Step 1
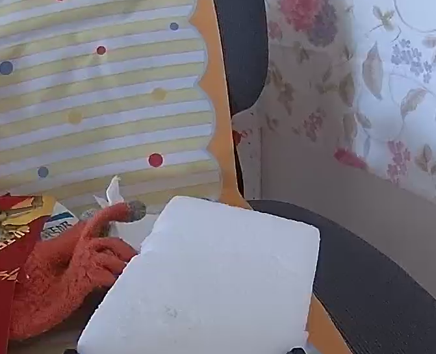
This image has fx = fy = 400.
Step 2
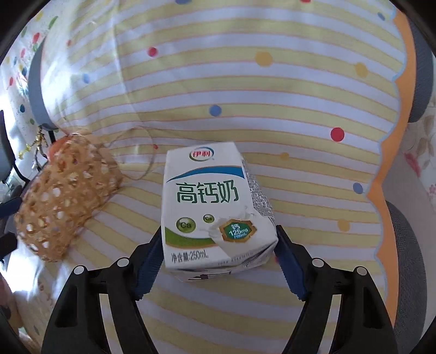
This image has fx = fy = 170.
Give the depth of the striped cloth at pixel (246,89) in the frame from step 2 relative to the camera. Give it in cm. 12.5 cm
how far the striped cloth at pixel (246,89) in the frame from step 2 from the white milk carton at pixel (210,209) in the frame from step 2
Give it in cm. 10.3 cm
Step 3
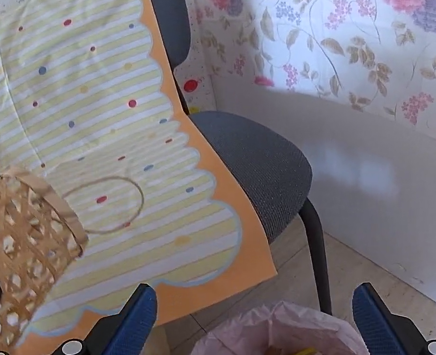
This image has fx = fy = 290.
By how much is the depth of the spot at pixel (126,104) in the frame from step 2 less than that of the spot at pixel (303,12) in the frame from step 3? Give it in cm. 37.6 cm
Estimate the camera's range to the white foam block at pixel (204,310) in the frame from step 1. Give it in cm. 12.0 cm
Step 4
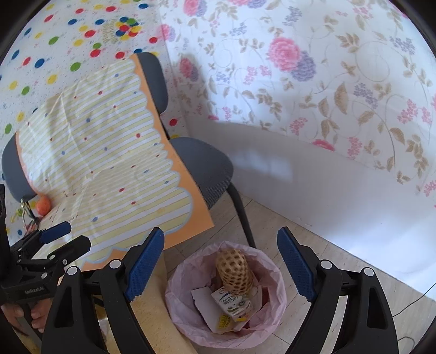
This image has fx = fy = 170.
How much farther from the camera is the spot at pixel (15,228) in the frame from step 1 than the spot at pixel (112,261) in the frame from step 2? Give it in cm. 16.9 cm
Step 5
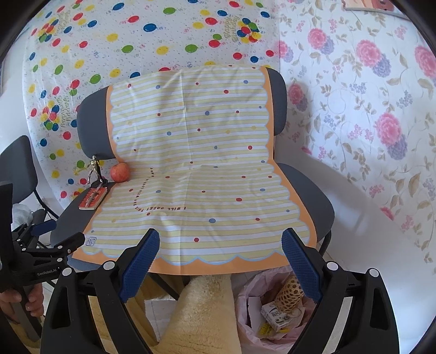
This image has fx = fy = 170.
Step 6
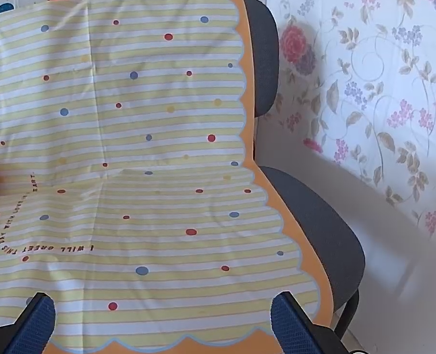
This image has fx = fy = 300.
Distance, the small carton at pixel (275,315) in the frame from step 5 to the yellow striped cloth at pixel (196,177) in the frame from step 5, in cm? 51.6 cm
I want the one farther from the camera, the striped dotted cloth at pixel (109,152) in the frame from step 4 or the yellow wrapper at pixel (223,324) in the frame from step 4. the striped dotted cloth
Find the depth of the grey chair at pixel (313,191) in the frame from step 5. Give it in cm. 41.9 cm
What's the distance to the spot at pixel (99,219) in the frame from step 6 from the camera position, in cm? 40.0 cm
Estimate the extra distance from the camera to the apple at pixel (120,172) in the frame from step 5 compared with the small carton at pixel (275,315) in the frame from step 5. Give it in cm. 13.0 cm
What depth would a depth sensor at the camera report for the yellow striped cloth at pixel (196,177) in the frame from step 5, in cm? 51.6 cm
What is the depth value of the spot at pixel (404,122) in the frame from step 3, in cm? 45.3 cm
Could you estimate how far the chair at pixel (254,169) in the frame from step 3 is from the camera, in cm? 32.0 cm
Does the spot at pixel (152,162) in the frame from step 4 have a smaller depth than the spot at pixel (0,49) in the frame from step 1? no
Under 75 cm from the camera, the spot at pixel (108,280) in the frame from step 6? yes
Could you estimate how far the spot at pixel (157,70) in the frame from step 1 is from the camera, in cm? 41.2 cm
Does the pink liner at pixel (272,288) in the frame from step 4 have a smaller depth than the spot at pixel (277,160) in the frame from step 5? yes
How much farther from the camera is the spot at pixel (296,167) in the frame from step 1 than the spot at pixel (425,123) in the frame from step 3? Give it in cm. 37.9 cm
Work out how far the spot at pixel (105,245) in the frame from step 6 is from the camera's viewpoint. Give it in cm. 35.6 cm
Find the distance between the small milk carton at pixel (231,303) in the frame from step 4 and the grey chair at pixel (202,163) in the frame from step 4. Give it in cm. 36.4 cm
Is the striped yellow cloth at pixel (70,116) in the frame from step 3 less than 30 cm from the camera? no
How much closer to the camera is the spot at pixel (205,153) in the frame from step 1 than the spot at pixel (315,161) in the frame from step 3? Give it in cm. 27.2 cm
